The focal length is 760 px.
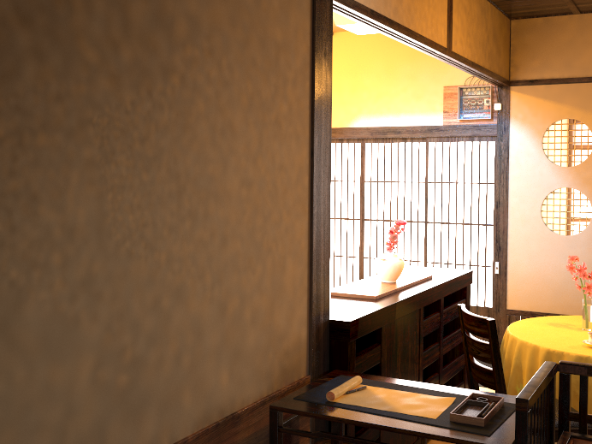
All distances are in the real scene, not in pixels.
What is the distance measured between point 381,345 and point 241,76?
1.73m

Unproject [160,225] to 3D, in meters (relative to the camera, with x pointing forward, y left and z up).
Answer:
(2.40, 0.43, -0.01)

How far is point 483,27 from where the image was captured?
593cm

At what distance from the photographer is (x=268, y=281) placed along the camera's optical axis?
9.96 feet

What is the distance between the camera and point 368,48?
291 inches

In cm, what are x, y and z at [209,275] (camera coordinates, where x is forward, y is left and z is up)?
(266, 30, -19)

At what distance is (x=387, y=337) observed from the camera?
3.98m

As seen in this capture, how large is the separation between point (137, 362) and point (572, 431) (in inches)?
94.2

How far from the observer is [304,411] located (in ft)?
9.19

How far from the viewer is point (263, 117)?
295 cm

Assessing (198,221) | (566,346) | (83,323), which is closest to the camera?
(83,323)

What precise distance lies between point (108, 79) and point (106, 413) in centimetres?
97

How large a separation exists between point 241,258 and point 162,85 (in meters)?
0.77

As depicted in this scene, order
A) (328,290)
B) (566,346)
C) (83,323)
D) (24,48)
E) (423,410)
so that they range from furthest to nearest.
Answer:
(566,346), (328,290), (423,410), (83,323), (24,48)

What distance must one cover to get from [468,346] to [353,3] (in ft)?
6.01

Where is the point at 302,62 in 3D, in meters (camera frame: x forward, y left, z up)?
(3.22, -0.03, 0.68)

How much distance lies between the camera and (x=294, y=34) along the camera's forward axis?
3.15m

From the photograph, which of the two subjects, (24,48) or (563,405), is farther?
(563,405)

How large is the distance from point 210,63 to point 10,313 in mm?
1145

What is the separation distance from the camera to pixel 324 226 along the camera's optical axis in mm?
3449

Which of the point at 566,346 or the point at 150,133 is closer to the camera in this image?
the point at 150,133

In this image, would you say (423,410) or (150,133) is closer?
(150,133)

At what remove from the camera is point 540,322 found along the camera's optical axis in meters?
4.97
